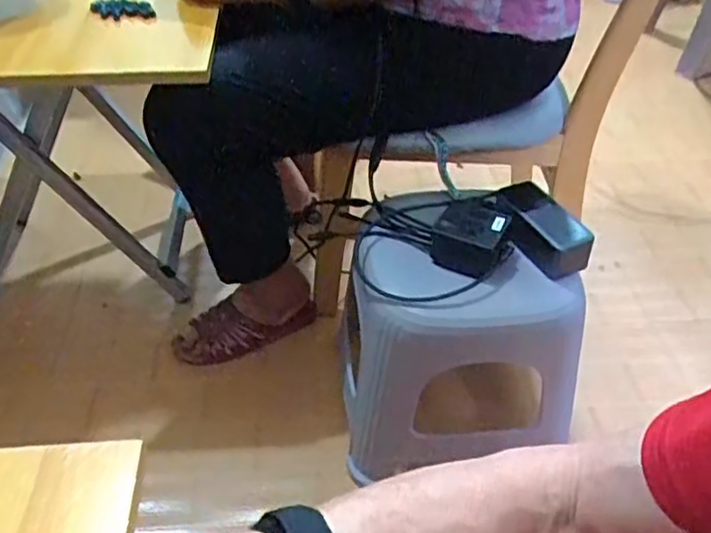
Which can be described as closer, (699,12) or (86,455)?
(86,455)

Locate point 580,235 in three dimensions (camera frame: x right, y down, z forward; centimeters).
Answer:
(25.1, -3.4, 74.0)

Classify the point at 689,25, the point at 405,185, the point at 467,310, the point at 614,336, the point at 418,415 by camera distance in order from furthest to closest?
the point at 689,25
the point at 405,185
the point at 614,336
the point at 418,415
the point at 467,310

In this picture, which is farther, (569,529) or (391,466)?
(391,466)

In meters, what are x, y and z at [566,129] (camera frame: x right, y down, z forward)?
(0.298, -0.193, 0.933)

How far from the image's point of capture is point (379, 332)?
777 mm

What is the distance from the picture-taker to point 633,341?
3.500 feet

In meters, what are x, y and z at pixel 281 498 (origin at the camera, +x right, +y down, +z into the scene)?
(-0.103, 0.322, 0.918)

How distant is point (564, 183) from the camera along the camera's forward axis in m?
1.055

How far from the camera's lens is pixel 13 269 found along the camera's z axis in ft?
3.769

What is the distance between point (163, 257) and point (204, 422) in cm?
39.4

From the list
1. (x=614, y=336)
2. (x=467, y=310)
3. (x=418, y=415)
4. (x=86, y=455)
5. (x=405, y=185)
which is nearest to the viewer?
(x=86, y=455)

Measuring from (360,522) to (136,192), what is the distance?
4.237ft

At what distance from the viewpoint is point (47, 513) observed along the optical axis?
0.352 metres

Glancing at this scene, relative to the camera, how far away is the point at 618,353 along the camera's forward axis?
1.025 metres

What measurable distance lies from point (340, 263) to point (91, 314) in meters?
0.451

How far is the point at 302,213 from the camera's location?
101.4 cm

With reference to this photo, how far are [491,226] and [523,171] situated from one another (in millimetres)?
239

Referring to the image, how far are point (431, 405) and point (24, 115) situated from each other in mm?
704

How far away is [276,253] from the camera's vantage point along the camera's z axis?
1077mm

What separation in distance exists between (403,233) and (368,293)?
4.08 inches

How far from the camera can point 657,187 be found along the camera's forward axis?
3.753 feet
